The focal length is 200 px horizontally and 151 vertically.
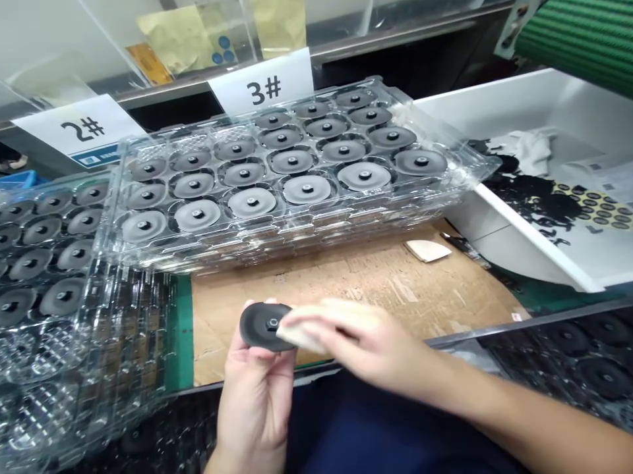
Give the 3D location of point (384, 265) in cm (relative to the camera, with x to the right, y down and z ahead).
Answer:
(11.5, 6.6, 37.2)

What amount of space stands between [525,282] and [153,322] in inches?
22.31

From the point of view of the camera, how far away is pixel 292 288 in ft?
1.162

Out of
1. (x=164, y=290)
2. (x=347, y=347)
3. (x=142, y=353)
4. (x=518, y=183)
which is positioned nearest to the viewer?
(x=347, y=347)

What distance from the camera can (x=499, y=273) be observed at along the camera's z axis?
361 millimetres

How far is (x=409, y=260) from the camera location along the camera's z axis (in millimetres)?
376

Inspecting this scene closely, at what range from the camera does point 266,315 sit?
0.649 feet

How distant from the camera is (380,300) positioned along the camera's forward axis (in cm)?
34.6

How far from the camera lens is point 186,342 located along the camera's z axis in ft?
1.030

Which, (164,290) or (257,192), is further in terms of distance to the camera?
(164,290)

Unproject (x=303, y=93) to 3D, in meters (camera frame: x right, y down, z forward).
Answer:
(-0.032, -0.426, 0.455)

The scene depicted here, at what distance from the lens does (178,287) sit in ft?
1.158

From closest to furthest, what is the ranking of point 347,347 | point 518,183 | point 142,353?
point 347,347 < point 142,353 < point 518,183

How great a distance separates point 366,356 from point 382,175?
25.0 cm

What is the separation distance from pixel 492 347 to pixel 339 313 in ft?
1.997

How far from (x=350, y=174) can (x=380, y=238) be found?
0.182 metres

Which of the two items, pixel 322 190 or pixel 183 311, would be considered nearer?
pixel 322 190

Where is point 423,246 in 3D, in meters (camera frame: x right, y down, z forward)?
(0.177, 0.022, 0.375)

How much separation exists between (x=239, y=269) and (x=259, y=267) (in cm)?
3.9

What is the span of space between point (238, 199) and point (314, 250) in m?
0.181

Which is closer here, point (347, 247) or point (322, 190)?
point (322, 190)

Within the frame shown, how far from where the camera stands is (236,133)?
1.169ft

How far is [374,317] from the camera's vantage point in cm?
16.1
